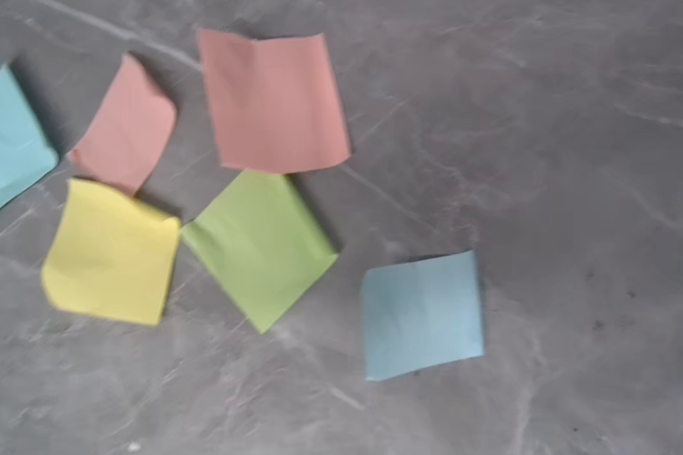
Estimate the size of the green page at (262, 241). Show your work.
Actual size ≈ 7.4 cm
Endpoints: (220, 193), (305, 291)
Size in pixels = sqrt((305 - 220)^2 + (291 - 193)^2) = 130 px
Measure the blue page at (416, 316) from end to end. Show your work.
Actual size ≈ 6.2 cm
Endpoints: (362, 327), (480, 305)
Size in pixels = sqrt((480 - 362)^2 + (327 - 305)^2) = 120 px
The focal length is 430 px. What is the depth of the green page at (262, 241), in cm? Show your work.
Depth = focal length * actual size / size in pixels = 430 * 7.4 / 130 = 24.5 cm
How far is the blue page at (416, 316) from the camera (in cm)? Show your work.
Depth = focal length * actual size / size in pixels = 430 * 6.2 / 120 = 22.2 cm
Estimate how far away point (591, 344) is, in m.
0.216
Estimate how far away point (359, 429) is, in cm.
22.8
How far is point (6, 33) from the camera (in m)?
0.291
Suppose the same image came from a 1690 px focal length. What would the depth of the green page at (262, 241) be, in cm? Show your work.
Depth = focal length * actual size / size in pixels = 1690 * 7.4 / 130 = 96.2 cm
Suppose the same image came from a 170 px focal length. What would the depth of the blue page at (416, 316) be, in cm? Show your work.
Depth = focal length * actual size / size in pixels = 170 * 6.2 / 120 = 8.8 cm
